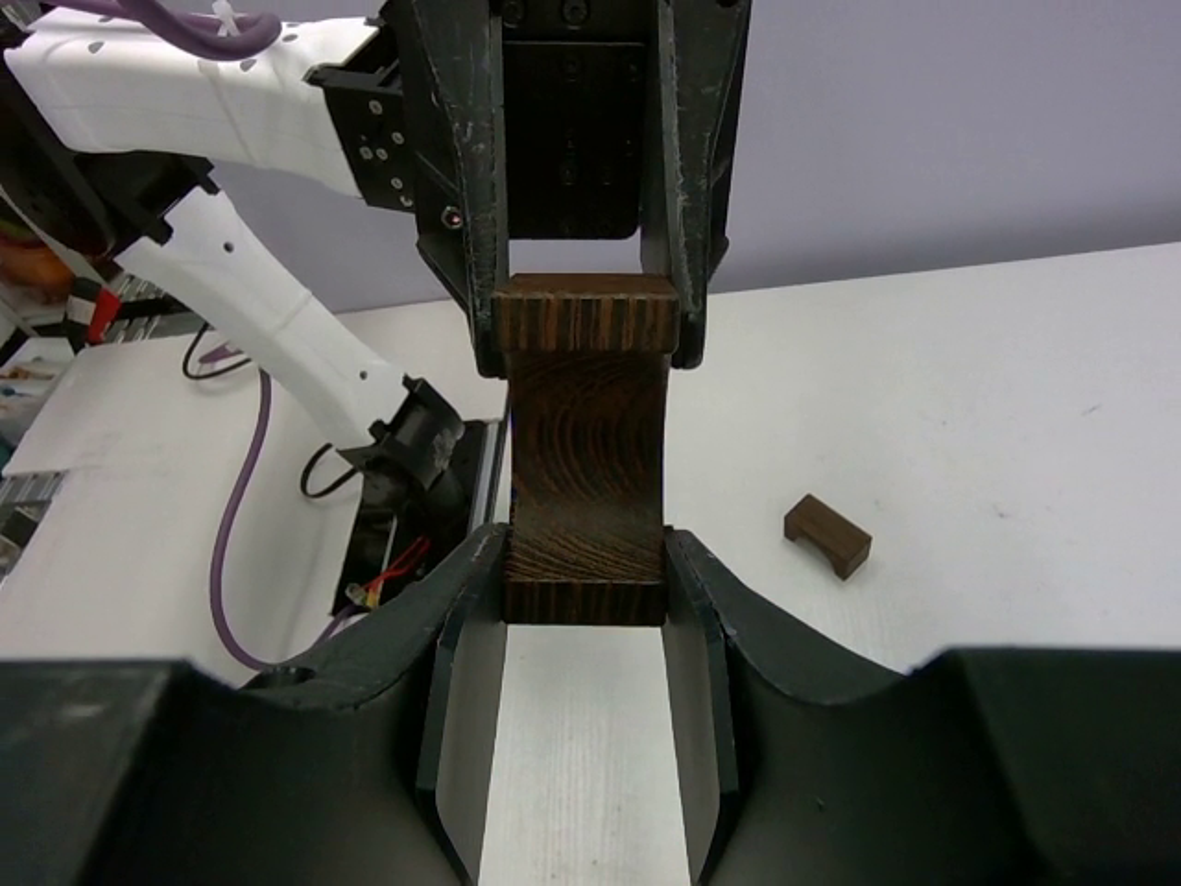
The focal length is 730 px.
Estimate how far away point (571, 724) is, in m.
0.523
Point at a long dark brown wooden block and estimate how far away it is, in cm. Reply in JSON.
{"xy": [587, 340], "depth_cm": 12.5}
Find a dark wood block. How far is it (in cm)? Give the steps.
Location: (814, 521)
Opposite edges: (792, 510), (862, 562)
Size in the image = √((862 − 792)² + (562 − 510)²) = 87 px
Actual size ≈ 6.2 cm
Distance from the camera = focal length × actual size / size in the image = 730 × 6.2 / 87 = 52.0 cm
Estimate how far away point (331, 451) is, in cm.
73.7
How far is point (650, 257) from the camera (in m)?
0.160
